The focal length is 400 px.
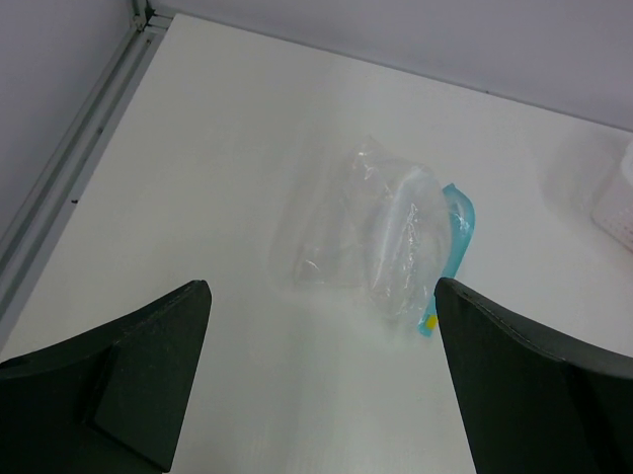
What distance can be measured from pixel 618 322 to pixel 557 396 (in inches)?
21.85

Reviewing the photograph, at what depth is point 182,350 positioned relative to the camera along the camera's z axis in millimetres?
121

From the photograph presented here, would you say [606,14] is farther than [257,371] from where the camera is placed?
Yes

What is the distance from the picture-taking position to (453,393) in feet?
1.354

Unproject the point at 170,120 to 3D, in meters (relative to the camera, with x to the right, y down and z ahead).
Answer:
(-0.194, -0.156, 0.526)

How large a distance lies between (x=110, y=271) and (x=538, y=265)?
0.520 metres

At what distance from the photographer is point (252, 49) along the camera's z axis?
0.635 m

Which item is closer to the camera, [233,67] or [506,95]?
[233,67]

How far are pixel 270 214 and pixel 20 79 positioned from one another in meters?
0.299

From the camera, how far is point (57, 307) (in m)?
0.380

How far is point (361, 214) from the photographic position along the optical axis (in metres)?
0.507

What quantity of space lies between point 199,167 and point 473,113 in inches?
18.07

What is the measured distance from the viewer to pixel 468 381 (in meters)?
0.117

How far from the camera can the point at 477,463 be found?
11.1 centimetres

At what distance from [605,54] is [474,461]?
77.0cm

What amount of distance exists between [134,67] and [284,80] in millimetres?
220

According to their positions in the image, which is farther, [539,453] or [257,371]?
[257,371]

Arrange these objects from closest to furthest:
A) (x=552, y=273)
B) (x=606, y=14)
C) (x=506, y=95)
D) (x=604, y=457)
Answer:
(x=604, y=457) < (x=552, y=273) < (x=606, y=14) < (x=506, y=95)

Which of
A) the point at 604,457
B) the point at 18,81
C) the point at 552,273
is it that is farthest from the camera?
the point at 552,273

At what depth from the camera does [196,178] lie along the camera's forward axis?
1.595 ft

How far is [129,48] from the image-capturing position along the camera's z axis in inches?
23.71

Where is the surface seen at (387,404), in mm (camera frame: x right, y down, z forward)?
(71, 168, 394)

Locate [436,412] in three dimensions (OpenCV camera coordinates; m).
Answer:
(0.122, 0.179, 0.399)
